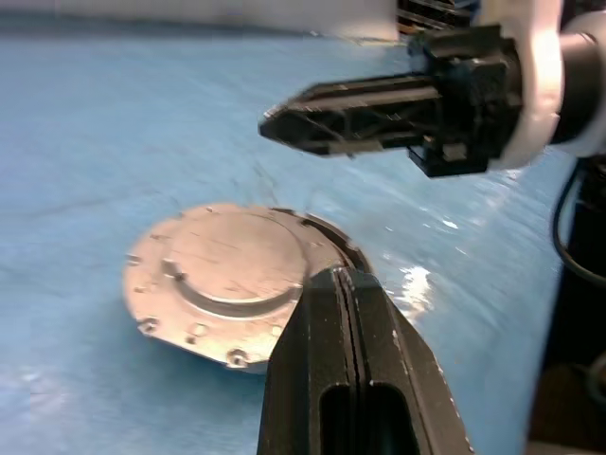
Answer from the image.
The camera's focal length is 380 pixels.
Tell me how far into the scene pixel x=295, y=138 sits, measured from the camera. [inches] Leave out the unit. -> 6.1
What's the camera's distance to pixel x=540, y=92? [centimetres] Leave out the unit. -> 14.1
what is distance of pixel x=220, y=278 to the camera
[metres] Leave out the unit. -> 0.142
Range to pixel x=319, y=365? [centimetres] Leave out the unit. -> 6.3
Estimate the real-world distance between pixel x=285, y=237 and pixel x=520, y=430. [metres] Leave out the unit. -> 0.146
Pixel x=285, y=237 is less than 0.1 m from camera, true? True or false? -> False.
